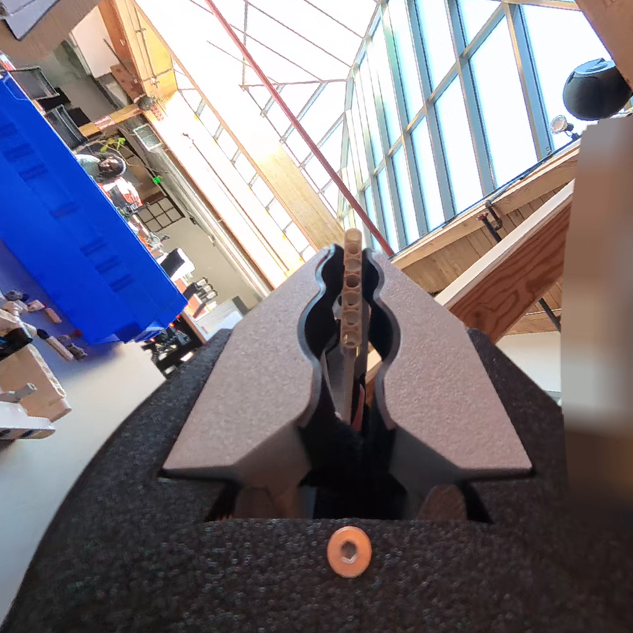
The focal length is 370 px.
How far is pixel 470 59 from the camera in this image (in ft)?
13.478

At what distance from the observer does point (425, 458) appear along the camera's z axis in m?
0.067

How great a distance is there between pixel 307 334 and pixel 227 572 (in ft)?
0.183

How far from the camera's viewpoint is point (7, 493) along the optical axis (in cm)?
18.2

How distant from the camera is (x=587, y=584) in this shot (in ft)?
0.156

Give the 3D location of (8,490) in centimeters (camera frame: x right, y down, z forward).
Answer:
(-13.4, 7.6, 18.5)

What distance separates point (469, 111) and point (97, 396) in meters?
5.058

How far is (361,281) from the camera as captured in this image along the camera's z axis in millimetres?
135

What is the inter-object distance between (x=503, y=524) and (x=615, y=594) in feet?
0.049

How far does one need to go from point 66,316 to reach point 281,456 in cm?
43.0

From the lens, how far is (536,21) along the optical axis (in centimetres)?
309.9

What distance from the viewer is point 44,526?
0.188 metres

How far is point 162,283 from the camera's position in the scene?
43.5 centimetres

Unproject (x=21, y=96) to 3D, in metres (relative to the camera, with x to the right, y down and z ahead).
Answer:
(-0.314, -0.242, 0.424)

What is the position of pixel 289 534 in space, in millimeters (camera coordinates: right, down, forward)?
(-3, 30, 54)

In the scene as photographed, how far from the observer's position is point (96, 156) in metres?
3.948
